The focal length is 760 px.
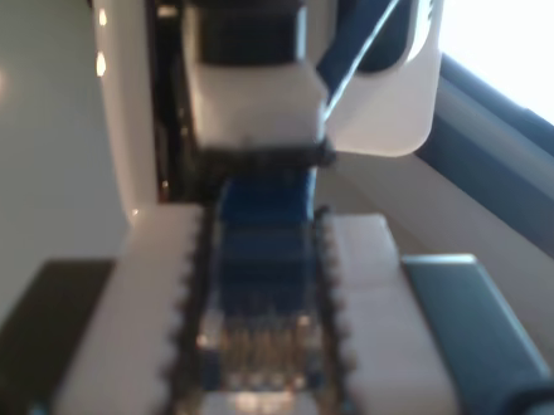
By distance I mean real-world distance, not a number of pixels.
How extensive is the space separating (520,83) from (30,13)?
190.0cm

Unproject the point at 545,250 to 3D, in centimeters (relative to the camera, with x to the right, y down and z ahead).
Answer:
(106.4, 17.3, 305.3)

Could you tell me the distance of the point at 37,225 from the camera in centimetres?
277.0

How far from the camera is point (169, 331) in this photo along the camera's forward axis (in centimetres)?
8.8

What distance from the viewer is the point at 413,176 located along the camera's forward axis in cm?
320.2

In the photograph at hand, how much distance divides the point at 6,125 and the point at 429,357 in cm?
294.7

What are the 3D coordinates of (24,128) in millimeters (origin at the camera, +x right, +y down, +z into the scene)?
(-939, -292, 2872)

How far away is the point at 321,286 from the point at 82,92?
311.9 centimetres

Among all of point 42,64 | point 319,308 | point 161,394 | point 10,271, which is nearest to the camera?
point 161,394

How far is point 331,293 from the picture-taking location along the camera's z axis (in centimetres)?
9.7

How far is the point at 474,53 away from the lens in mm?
2867

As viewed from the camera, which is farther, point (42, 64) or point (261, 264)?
point (42, 64)

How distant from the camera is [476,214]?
313.4 centimetres

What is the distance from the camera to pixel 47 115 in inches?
116.32

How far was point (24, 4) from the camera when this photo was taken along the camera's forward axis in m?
3.06

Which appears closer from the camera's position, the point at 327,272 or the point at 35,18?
the point at 327,272

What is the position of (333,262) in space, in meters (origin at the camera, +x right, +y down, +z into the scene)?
(0.008, 0.007, 0.104)

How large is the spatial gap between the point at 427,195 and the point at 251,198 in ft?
10.31

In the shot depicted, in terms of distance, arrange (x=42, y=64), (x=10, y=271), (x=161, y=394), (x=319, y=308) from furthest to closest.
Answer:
(x=42, y=64) > (x=10, y=271) > (x=319, y=308) > (x=161, y=394)

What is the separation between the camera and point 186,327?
9.0 centimetres

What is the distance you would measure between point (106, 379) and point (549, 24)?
2.84 m

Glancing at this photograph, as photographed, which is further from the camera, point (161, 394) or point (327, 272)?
point (327, 272)
